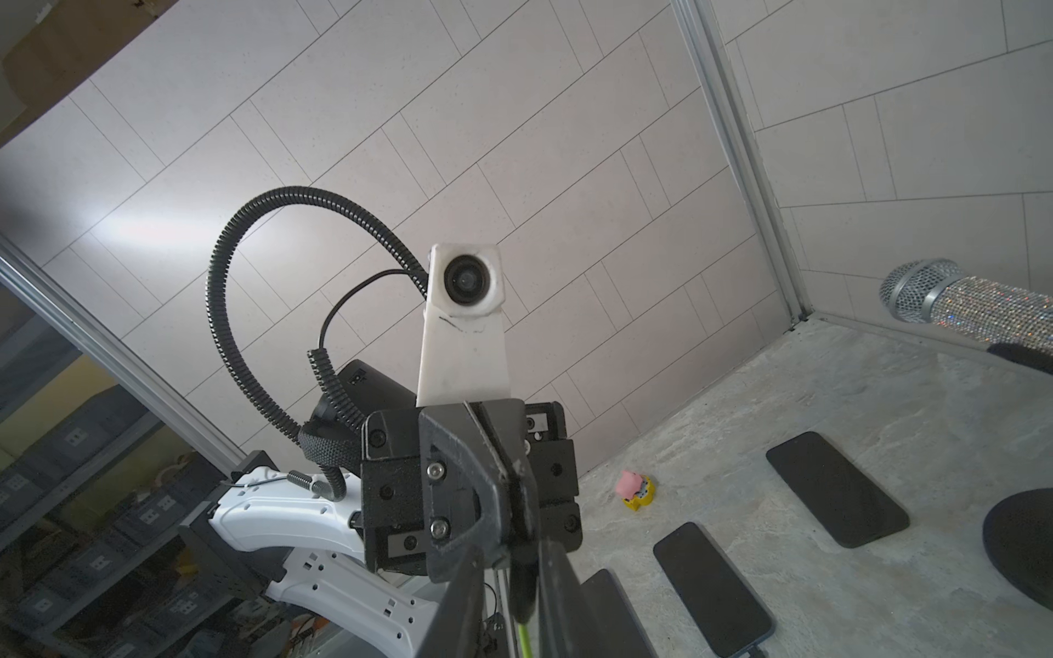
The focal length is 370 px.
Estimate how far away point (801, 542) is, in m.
0.44
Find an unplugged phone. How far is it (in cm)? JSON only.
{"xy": [857, 512], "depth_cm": 42.0}
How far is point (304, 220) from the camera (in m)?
0.60
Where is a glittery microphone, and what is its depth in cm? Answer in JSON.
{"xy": [912, 298], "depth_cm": 30.3}
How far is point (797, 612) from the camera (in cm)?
39.2
